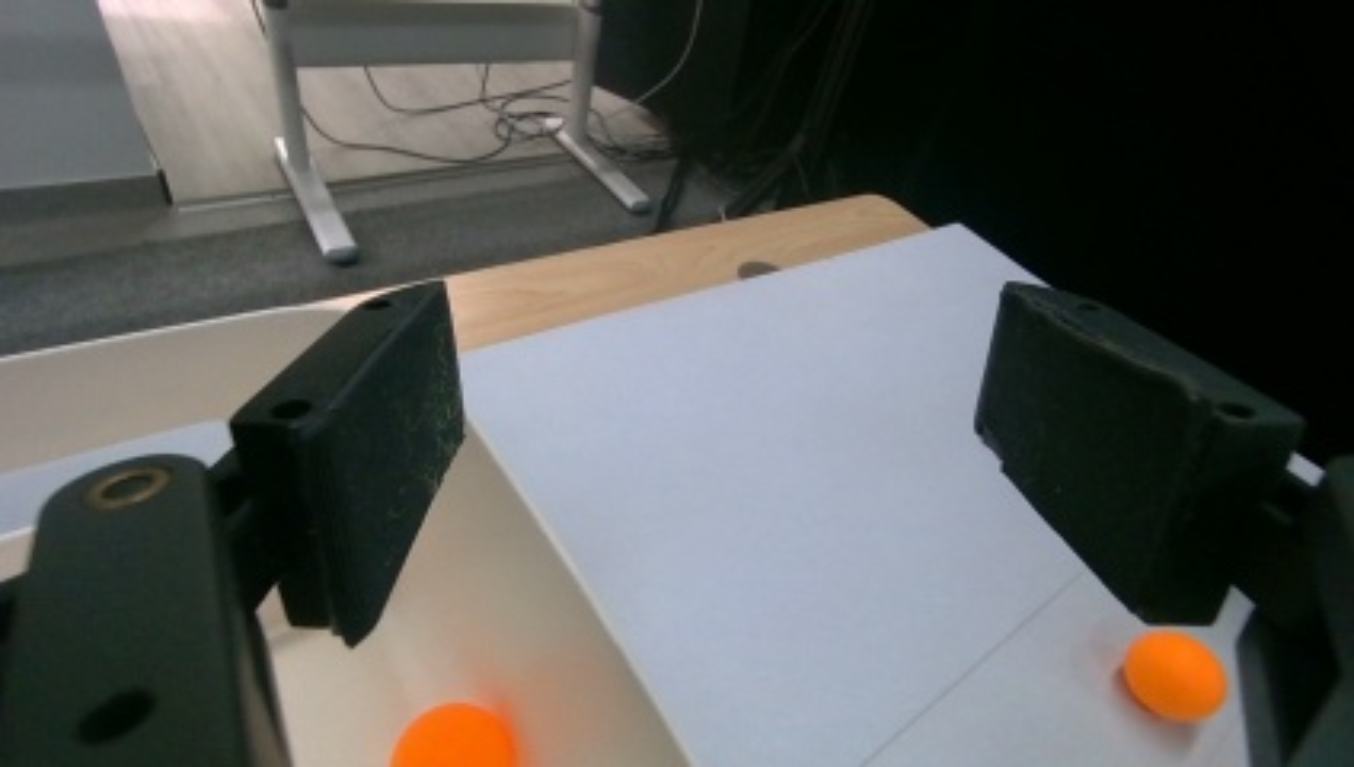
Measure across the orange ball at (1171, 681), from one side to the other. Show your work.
Actual size ≈ 4.0 cm
Opposite edges: (1156, 713), (1194, 639)
Size in the image = √((1194 - 1156)² + (713 - 639)²) = 83 px
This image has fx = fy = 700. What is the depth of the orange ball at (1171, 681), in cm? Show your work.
Depth = focal length × actual size / size in the image = 700 × 4.0 / 83 = 33.7 cm
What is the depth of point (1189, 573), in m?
0.08
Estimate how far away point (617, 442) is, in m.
0.40
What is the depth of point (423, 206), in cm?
177.3
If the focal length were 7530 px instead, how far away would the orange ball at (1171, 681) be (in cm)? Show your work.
Depth = focal length × actual size / size in the image = 7530 × 4.0 / 83 = 362.9 cm
